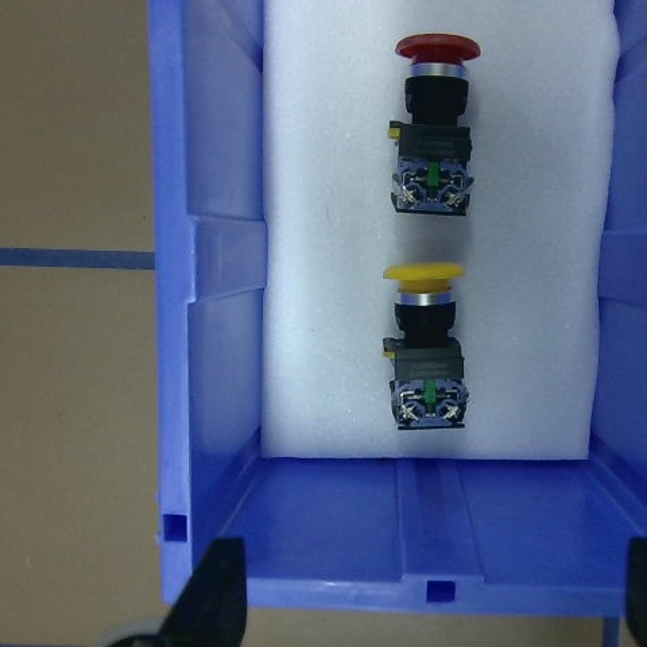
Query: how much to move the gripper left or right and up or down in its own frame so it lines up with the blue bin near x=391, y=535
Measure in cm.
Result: left 1.4 and down 4.0
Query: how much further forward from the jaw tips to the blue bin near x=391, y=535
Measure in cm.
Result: 9.5
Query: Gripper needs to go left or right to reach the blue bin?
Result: left
